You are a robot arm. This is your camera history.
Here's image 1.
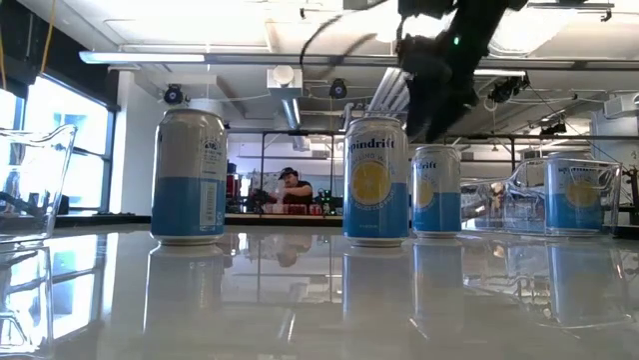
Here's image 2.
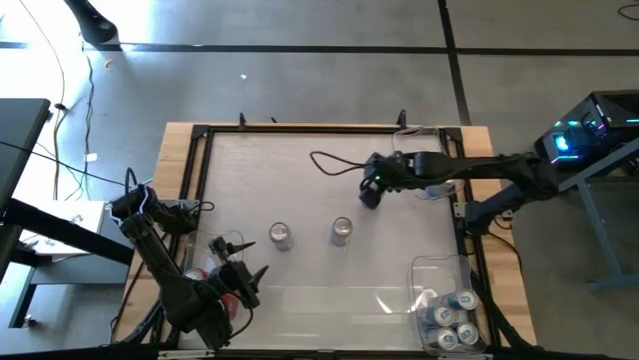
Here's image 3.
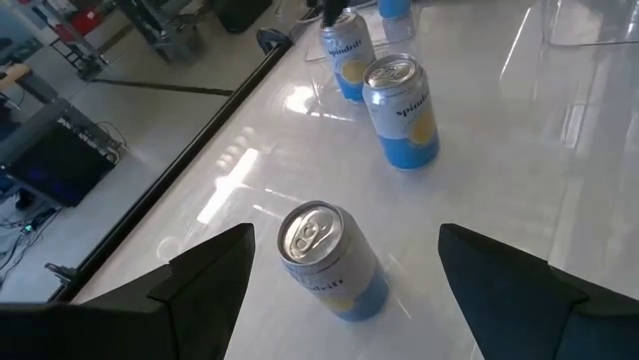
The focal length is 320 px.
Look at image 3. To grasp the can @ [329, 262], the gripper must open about 0.060 m.
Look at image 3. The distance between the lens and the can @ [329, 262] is 0.223 m.
